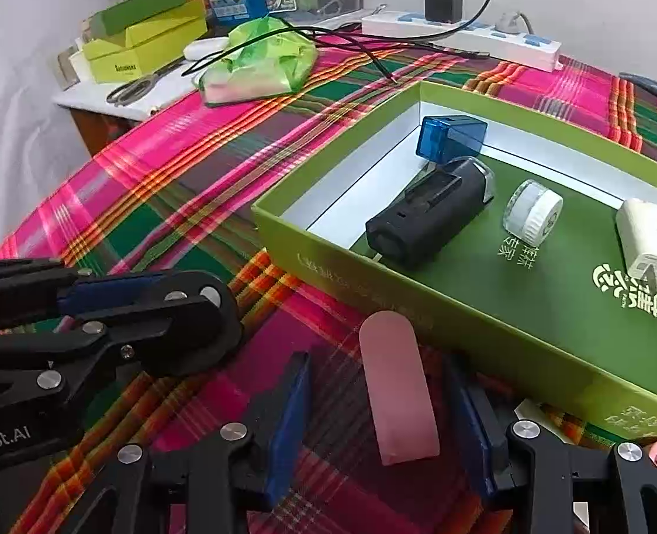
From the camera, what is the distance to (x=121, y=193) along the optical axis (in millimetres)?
236

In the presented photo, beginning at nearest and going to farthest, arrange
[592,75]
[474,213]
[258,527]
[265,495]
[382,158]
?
1. [265,495]
2. [258,527]
3. [474,213]
4. [382,158]
5. [592,75]

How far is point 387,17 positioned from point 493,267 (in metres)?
0.42

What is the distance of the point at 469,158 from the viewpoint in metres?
0.16

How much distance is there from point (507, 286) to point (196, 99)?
34.1 cm

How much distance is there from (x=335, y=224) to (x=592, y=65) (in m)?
0.56

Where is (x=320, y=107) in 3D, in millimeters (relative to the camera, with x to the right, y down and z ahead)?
(-9, -126, 265)

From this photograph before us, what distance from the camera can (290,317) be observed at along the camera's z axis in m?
0.15

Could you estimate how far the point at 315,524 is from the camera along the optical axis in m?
0.09

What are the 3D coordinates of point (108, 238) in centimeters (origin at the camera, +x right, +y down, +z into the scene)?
(-14.6, -1.9, 20.5)

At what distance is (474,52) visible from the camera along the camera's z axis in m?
0.33

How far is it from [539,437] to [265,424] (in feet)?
0.22

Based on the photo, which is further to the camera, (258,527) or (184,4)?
(184,4)

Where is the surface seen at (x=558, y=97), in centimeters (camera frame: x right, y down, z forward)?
(20.8, -16.1, 25.6)

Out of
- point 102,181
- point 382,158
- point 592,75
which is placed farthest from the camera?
point 592,75

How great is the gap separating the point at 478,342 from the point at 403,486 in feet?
0.17

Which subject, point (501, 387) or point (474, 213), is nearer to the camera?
point (501, 387)

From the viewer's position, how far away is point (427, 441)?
9.1cm

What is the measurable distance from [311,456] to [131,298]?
0.09 metres

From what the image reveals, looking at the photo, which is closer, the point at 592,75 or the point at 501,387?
the point at 501,387

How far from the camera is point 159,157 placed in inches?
10.19

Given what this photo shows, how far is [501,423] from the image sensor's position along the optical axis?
7.6cm

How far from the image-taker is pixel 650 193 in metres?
0.14
